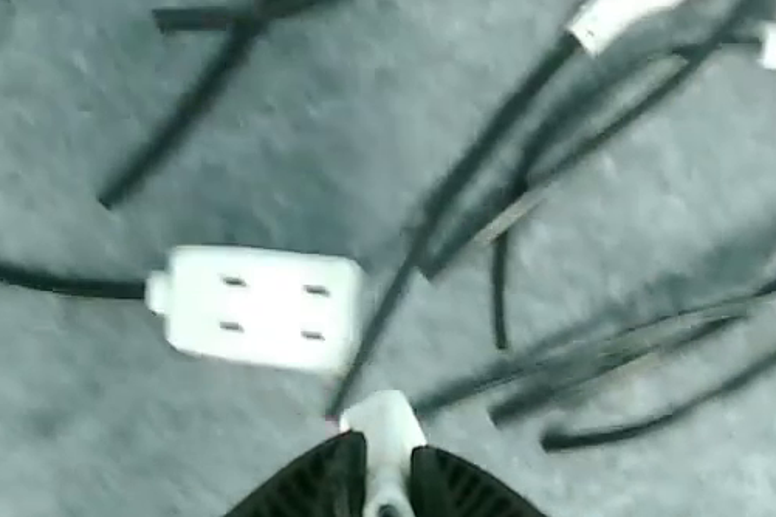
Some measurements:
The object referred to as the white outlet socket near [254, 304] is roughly 0.06 meters long.
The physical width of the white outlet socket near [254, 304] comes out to 0.03 meters.
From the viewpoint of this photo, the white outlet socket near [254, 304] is 0.19 meters away.
